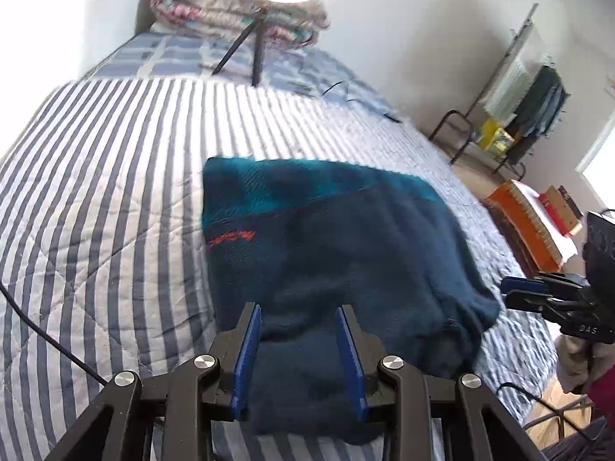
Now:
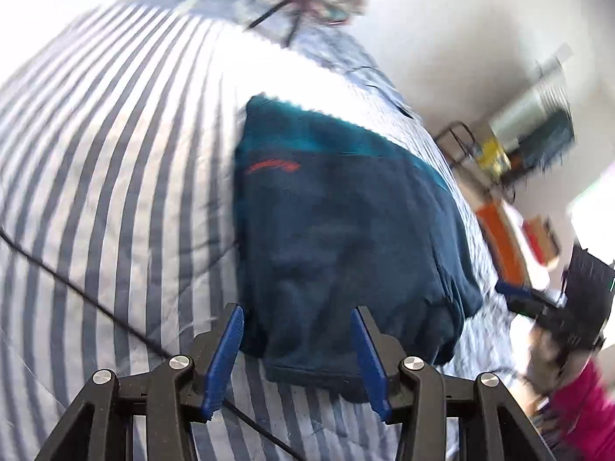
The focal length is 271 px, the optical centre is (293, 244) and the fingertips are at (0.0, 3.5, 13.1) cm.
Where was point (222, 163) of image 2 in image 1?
[195, 232]
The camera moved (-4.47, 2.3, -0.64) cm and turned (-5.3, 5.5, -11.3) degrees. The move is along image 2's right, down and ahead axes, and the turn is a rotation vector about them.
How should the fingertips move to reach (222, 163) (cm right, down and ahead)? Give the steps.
Match in image 1: (195, 232)
Lens distortion: small
Corrected for the turn = (195, 232) rotated by (5.3, -5.5, 11.3) degrees = (170, 183)
Shift in x = 170 - 222 = -52 px
Pixels from centre = 170 - 293 = -123 px
Depth = (focal length * move right - pixels from centre * move ahead) / shift = (271 * (-4.47) - (-123) * (-0.64)) / (-52) = (-1211.37 - 78.72) / (-52) = -1290.09 / (-52) = 24.8 cm
Right of the camera ~ -6.9 cm
Down from the camera ~ -7.9 cm
Offset = (right, down, depth) - fingertips = (-6.9, -7.9, 24.8) - (0.0, 3.5, 13.1) = (-6.9, -11.4, 11.7) cm
Between the fingers? no
